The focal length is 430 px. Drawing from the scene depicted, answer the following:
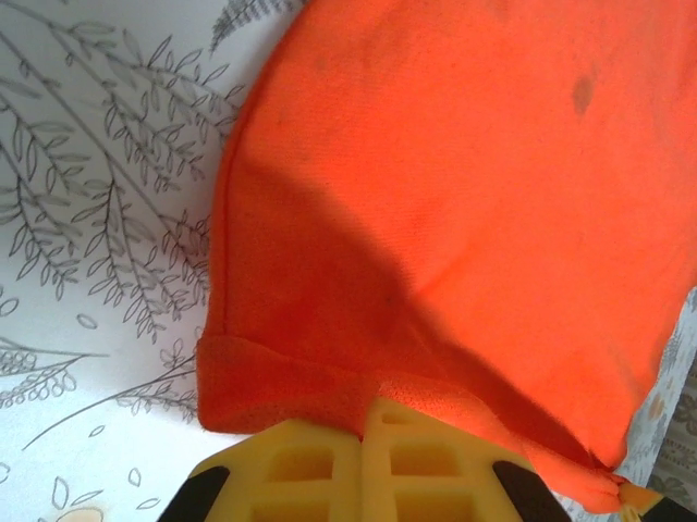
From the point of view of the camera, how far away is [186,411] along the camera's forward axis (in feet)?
0.45

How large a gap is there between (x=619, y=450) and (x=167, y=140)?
524mm

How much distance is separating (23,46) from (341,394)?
4.05 inches

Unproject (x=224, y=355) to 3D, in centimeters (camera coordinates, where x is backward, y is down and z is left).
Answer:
(-12.2, 2.7, 3.7)

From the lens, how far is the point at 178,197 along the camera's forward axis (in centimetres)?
12.1

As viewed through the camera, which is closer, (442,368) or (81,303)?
(81,303)

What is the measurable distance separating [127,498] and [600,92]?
30.5cm

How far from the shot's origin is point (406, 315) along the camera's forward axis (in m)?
0.19

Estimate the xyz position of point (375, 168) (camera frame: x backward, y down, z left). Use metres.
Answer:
(-0.161, -0.036, -0.009)

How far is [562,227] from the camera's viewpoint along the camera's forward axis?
263mm

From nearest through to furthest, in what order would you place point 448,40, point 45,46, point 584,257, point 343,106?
point 45,46, point 343,106, point 448,40, point 584,257

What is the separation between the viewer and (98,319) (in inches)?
4.54

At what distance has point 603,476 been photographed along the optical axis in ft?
1.38

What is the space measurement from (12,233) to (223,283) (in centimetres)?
5.5

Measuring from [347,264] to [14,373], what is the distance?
4.14 inches

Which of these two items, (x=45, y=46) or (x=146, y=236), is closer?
(x=45, y=46)

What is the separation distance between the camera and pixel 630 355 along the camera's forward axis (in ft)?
1.30

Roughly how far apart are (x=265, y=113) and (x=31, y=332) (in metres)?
0.09

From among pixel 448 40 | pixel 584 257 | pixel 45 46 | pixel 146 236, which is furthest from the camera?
pixel 584 257

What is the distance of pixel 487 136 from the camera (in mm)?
196

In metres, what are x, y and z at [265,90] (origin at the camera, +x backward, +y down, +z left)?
(-0.129, -0.052, 0.027)

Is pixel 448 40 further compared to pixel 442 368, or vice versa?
pixel 442 368

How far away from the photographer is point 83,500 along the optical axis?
0.405 feet
